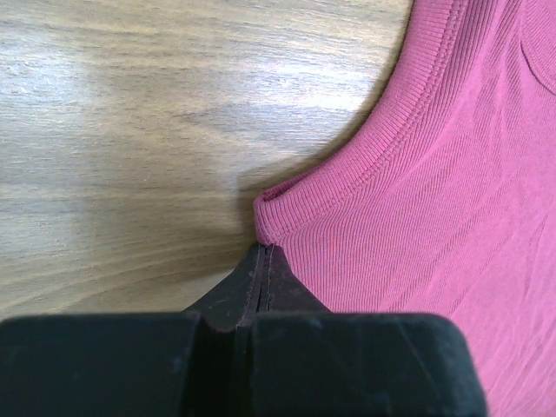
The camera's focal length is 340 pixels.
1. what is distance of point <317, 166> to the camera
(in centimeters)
14.8cm.
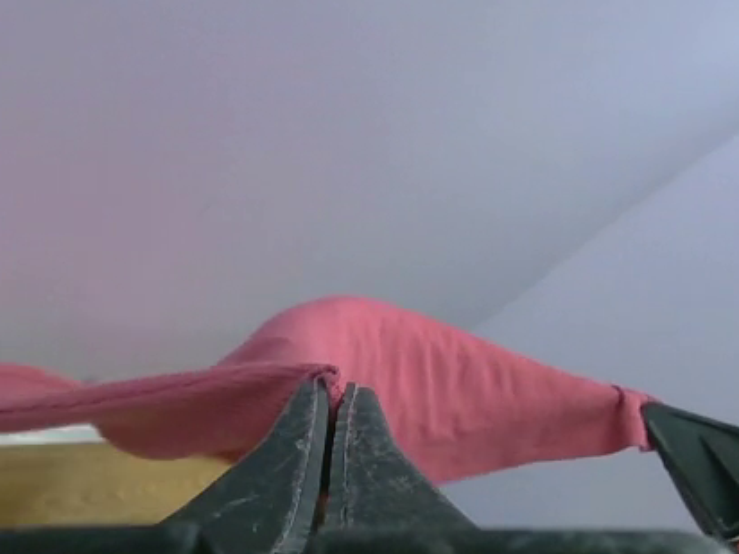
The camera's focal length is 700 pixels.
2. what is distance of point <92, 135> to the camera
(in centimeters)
43.1cm.
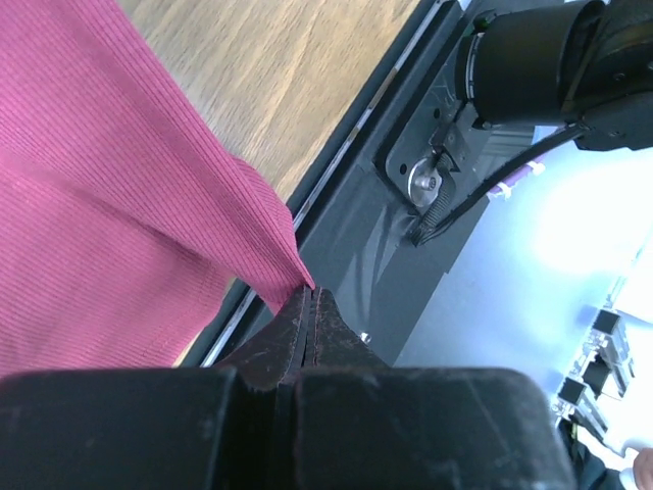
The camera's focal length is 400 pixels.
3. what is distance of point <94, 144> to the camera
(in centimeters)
12.8cm.
